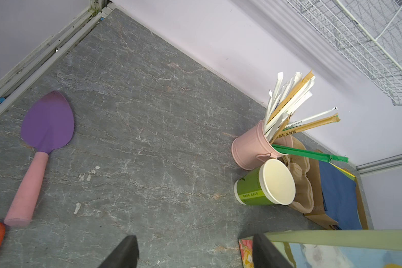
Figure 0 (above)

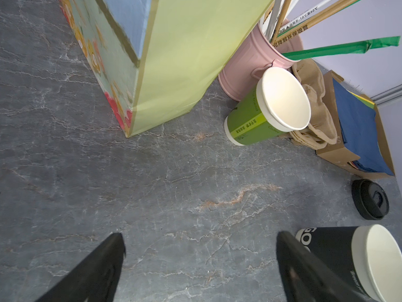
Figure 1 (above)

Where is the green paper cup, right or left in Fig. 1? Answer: right
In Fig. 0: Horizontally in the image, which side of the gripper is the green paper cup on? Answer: right
